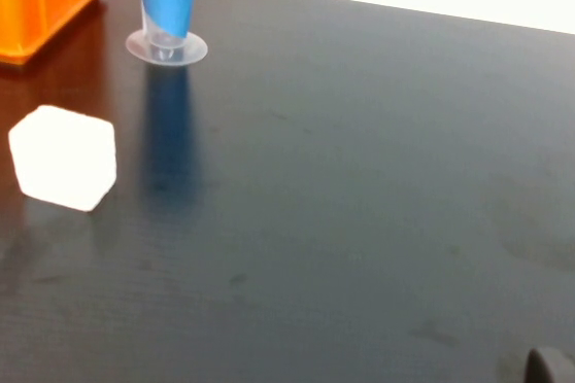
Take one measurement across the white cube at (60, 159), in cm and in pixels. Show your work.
True size ≈ 4.3 cm
Endpoints: (49, 202), (74, 112)
Apparent size = √((74 - 49)² + (202 - 112)²) = 93 px
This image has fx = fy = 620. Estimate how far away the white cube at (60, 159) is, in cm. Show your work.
Distance from the camera = focal length · true size / apparent size = 620 · 4.3 / 93 = 28.7 cm
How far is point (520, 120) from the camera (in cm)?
42.7
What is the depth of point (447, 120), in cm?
41.1
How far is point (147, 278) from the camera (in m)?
0.259
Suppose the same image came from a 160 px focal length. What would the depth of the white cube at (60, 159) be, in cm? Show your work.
Distance from the camera = focal length · true size / apparent size = 160 · 4.3 / 93 = 7.4 cm
